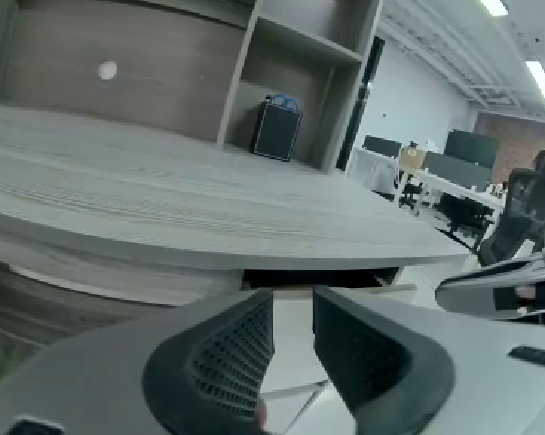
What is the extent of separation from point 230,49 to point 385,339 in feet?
1.865

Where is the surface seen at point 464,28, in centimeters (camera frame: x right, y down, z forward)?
(247.2, -237.8, 165.5)

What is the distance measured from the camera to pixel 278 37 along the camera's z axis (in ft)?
1.252

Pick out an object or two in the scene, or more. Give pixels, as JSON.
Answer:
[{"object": "drawer", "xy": [321, 282]}]

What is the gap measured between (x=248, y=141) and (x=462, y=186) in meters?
2.241

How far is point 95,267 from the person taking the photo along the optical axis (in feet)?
0.537

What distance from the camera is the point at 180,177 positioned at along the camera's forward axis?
23.1 centimetres

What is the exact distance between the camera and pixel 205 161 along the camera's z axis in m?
0.319

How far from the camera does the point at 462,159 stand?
5.774ft

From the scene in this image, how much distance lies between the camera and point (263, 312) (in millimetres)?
107

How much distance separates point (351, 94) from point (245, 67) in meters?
0.255

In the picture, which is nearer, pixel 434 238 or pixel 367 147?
pixel 434 238

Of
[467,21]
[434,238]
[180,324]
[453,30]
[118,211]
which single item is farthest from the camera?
[453,30]

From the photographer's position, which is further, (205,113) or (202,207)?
(205,113)

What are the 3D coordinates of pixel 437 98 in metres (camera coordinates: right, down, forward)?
(3.094, -2.163, 3.170)

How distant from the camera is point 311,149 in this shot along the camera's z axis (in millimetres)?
574

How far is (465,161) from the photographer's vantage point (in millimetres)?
1737

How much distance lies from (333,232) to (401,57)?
420.6 cm
